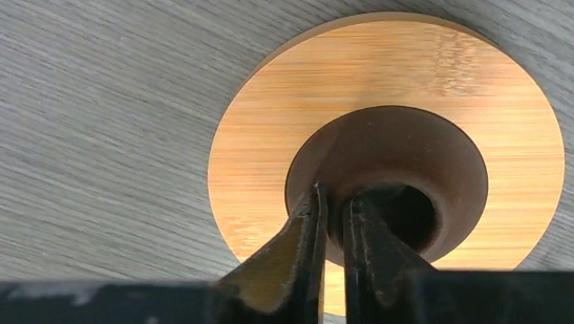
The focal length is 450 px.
Q: What depth does the camera see the spot at <264, 214> at? Tell me briefly.
A: Approximately 159 mm.
Q: Can you tell how far the spot at <162, 2> is from the camera? Tell me briefly.
A: Around 137 mm.
Q: Which of the two, the spot at <241, 241> or the spot at <342, 148>, is further from the camera? Tell me briefly.
A: The spot at <241, 241> lies farther out.
Q: For this image, determine the depth of the spot at <131, 69>. Tell me briefly.
A: Roughly 149 mm.
Q: how far is the spot at <131, 69> from the spot at <342, 148> in real life
Tell me briefly.
A: About 71 mm.
Q: Report the depth value at the spot at <174, 184>. Tell me briefly.
A: The depth is 170 mm.
